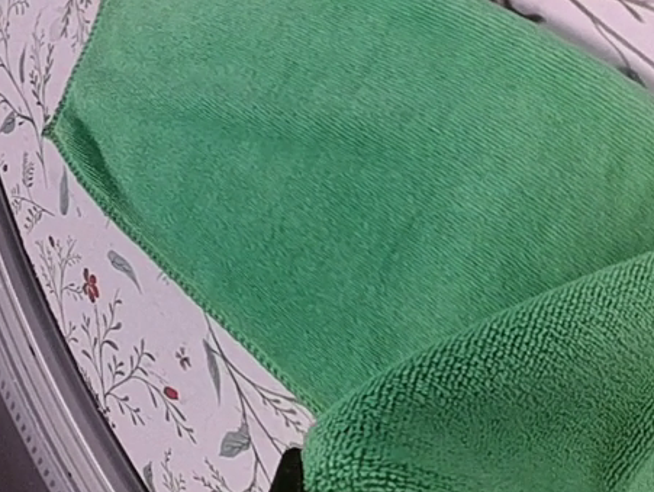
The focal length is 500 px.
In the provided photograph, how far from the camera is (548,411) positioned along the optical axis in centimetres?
8.9

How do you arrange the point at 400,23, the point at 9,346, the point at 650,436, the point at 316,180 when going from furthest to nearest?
the point at 9,346, the point at 316,180, the point at 400,23, the point at 650,436

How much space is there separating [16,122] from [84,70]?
11.5 cm

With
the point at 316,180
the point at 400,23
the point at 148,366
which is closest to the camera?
the point at 400,23

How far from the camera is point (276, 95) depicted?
0.167 m

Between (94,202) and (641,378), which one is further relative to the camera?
(94,202)

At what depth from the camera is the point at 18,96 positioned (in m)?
0.285

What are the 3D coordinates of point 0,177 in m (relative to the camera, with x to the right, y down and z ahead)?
(-0.249, -0.049, 0.318)

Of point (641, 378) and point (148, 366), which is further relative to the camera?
point (148, 366)

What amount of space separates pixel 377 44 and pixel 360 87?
0.050 feet

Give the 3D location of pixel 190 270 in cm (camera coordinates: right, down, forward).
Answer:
(-5.7, 1.1, 20.3)

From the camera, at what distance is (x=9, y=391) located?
0.361 meters

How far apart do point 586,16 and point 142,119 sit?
18.4 centimetres

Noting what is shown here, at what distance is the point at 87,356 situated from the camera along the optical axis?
10.78 inches

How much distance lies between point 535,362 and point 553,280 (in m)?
0.048

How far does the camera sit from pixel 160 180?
209mm

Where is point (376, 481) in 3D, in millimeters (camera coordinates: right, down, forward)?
(8, 38, 74)

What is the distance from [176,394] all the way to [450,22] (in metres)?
0.205

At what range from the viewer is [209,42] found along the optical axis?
18.1cm

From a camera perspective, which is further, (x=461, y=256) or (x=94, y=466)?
(x=94, y=466)

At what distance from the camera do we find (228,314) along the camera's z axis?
0.196 m

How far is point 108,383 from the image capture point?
0.872 ft

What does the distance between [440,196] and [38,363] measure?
320 millimetres
